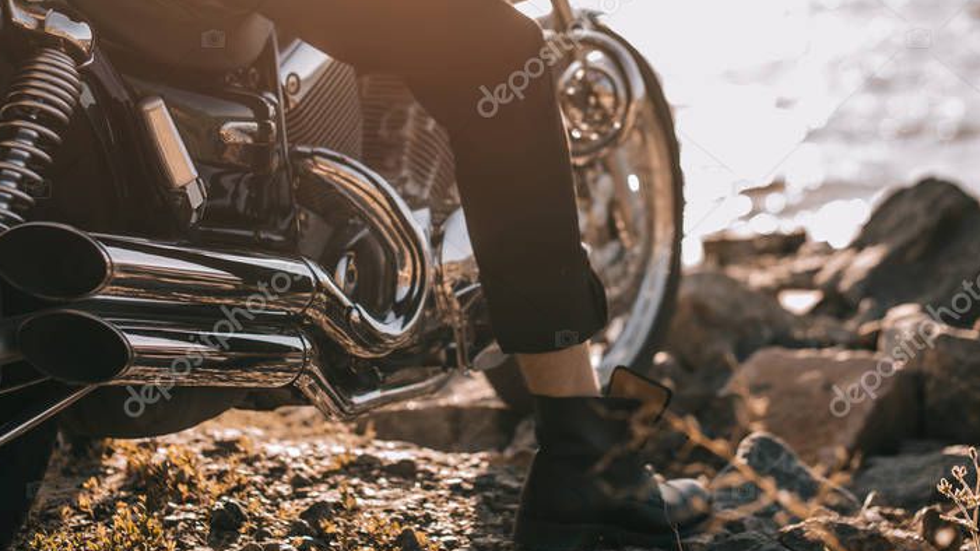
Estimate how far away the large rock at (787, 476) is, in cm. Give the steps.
Opposite edges: (714, 497), (857, 498)
Physical size ≈ 35.4 cm
Size in the image = √((857 - 714)² + (498 - 497)²) = 143 px
Focal length ≈ 1260 px
Depth = focal length · physical size / size in the image = 1260 · 35.4 / 143 = 311.9 cm
